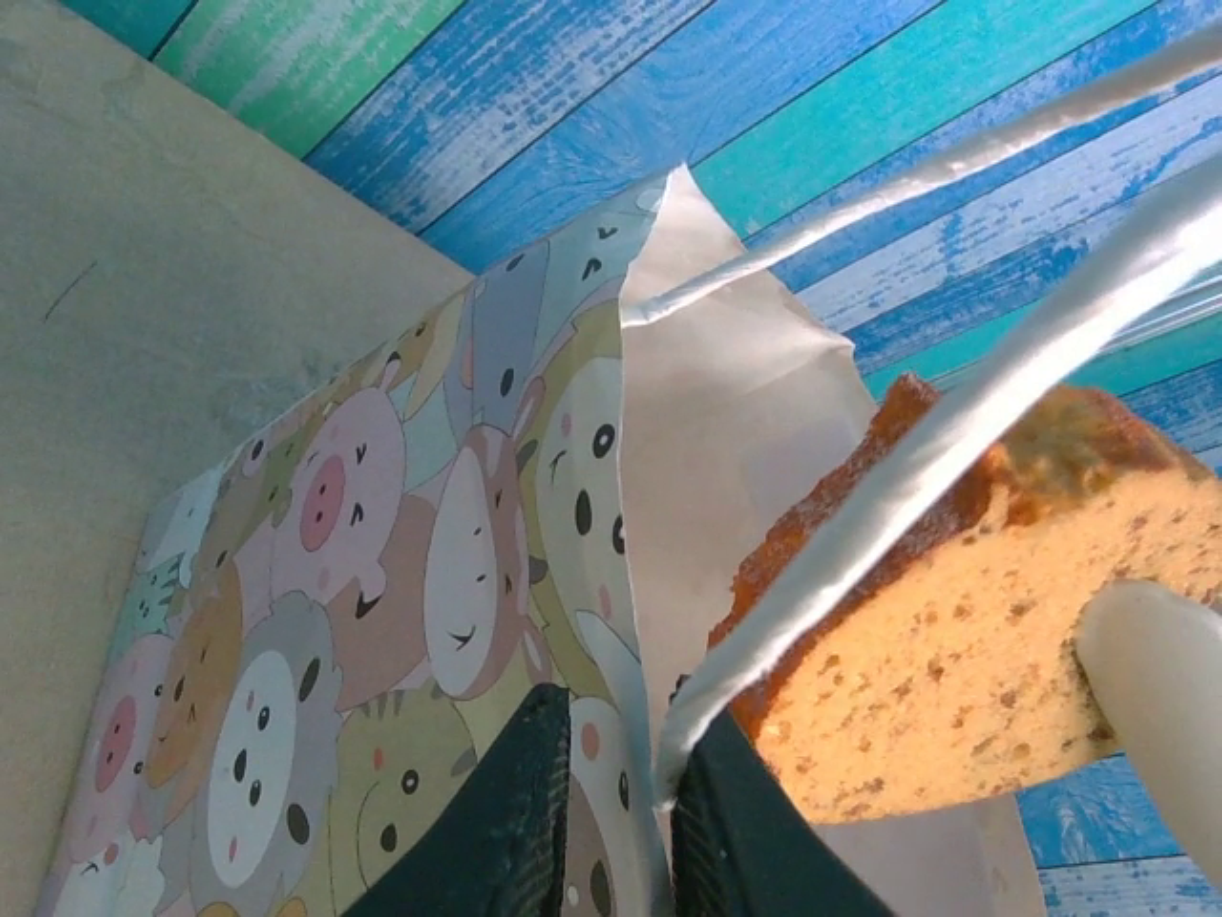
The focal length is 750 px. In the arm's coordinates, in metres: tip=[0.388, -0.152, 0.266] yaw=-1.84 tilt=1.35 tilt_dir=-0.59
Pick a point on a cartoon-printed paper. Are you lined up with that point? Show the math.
Cartoon-printed paper: pixel (382, 535)
Going straight down, the gripper lands at: (619, 718)
Gap right in the image ≈ 0.007 m, after correcting for the viewing angle (in raw pixels, the point is left of the landing spot)
Gap up in the image ≈ 0.064 m
Image right, in the arm's axes = (cos(yaw), sin(yaw)) = (cos(-1.84), sin(-1.84)) = (-0.266, -0.964)
Image up, in the arm's axes = (-sin(yaw), cos(yaw)) = (0.964, -0.266)
Move = gap right × image right + gap up × image up = 0.007 × (-0.266, -0.964) + 0.064 × (0.964, -0.266) = (0.060, -0.024) m
Target = tip + move = (0.388, -0.152) + (0.060, -0.024) = (0.448, -0.176) m
Length of the move = √(0.060² + (-0.024)²) = 0.065 m
Lined up (within 0.02 m)? 0.065 ≥ 0.02, so no
